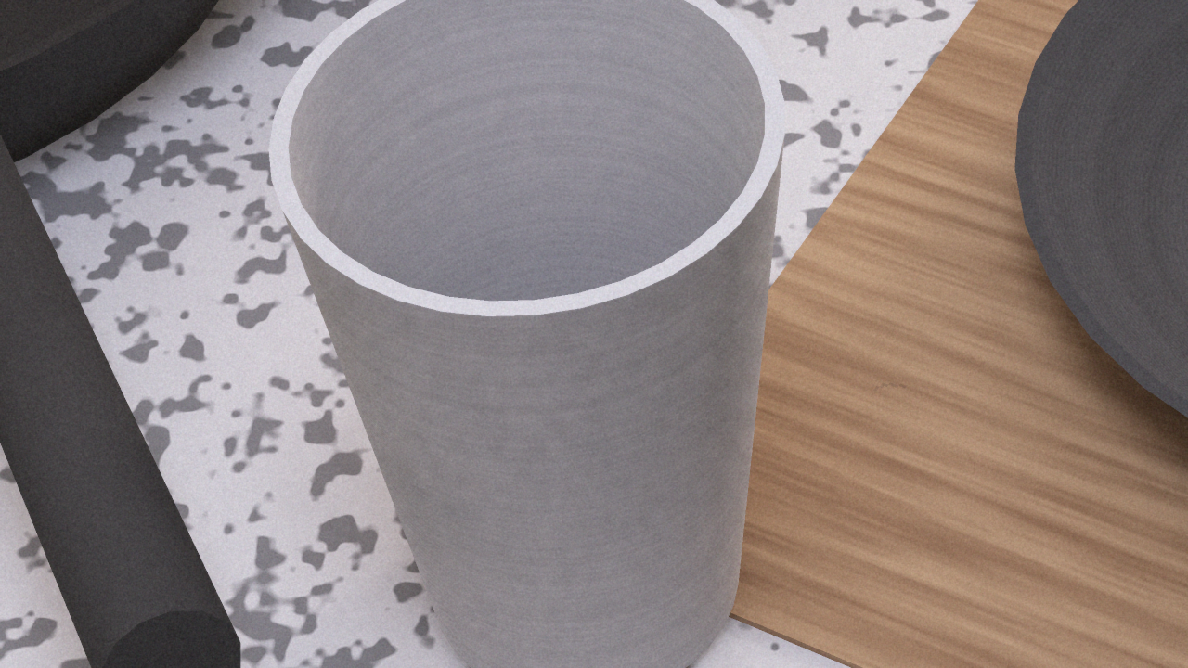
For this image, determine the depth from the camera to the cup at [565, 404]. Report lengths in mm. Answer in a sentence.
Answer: In camera coordinates, the cup at [565, 404] has a depth of 452 millimeters.
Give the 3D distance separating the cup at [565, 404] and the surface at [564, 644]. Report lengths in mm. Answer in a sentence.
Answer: From the cup at [565, 404] to the surface at [564, 644] it is 69 millimeters.
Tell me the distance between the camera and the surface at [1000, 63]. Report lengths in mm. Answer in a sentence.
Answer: The photo places the surface at [1000, 63] at a depth of 624 millimeters.
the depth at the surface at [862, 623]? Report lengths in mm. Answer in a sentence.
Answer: The camera sees the surface at [862, 623] at a depth of 530 millimeters.
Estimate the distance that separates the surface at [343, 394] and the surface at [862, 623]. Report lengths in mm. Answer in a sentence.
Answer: distance from the surface at [343, 394] to the surface at [862, 623] is roughly 113 millimeters
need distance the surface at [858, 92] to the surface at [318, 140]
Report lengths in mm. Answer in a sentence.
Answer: distance from the surface at [858, 92] to the surface at [318, 140] is roughly 178 millimeters
